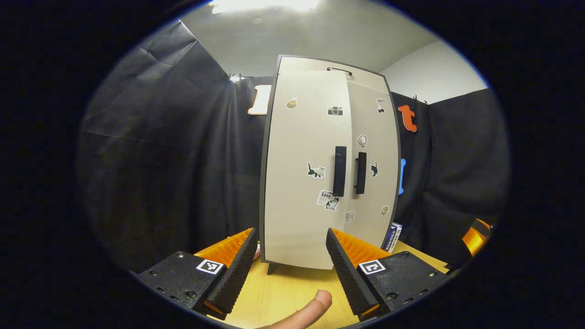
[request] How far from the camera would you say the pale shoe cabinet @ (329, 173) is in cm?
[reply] around 17.8 cm
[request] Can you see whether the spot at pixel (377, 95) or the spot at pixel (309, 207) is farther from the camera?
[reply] the spot at pixel (377, 95)
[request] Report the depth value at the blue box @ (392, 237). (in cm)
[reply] around 23.6 cm
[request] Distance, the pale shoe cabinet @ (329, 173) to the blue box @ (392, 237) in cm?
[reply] around 25.8 cm
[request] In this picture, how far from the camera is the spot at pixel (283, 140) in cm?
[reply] around 20.4 cm
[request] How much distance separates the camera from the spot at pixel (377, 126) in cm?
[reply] around 22.5 cm
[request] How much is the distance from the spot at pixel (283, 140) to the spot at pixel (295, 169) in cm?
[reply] around 5.1 cm
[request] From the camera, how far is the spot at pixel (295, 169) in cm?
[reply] around 19.6 cm
